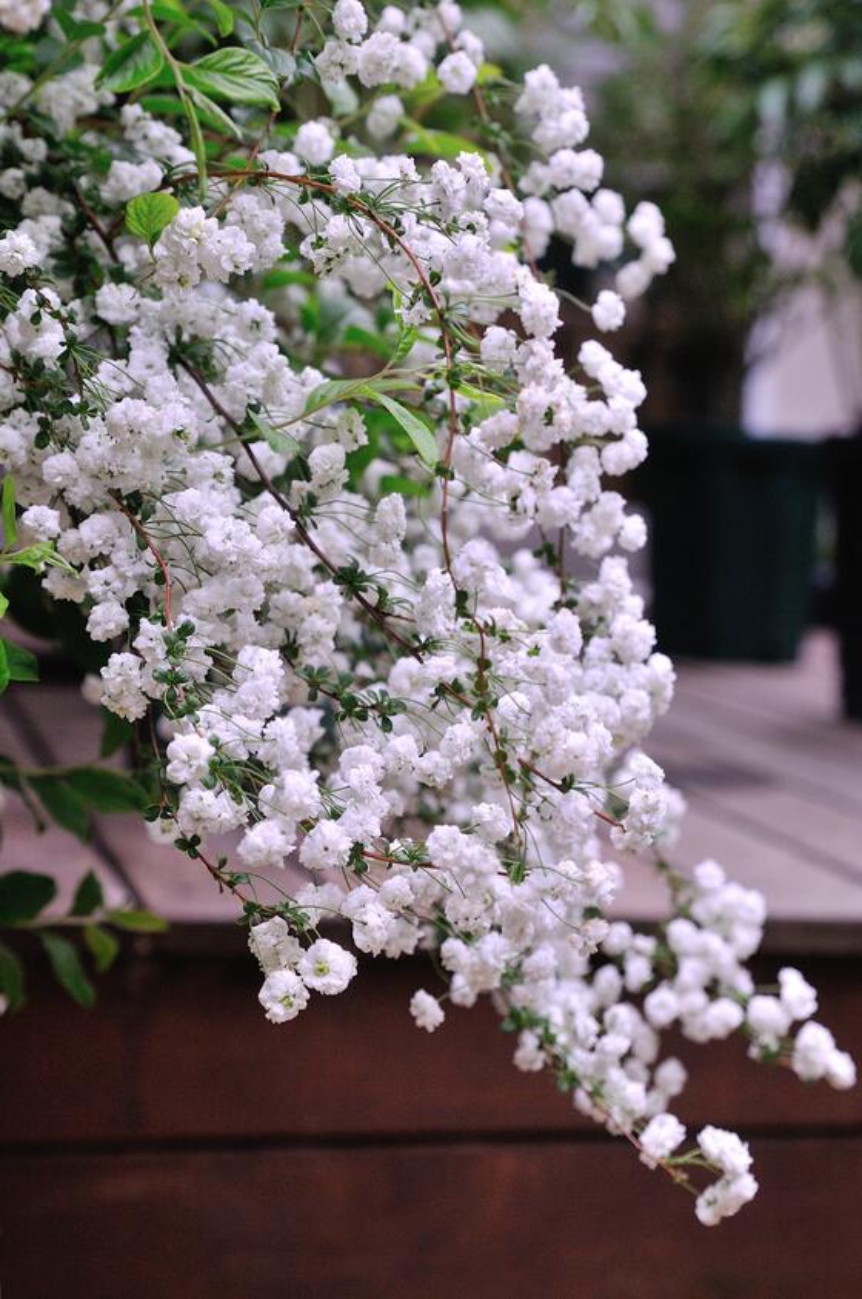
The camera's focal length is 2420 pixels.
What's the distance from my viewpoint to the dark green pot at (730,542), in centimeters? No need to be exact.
273 centimeters.
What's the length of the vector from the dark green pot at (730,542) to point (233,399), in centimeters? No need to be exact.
181 centimeters.
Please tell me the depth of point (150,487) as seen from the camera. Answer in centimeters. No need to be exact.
90 centimeters.
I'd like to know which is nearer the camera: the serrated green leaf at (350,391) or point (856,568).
The serrated green leaf at (350,391).
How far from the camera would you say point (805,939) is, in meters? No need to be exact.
1.26 meters.
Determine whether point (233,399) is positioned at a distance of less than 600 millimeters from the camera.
No.
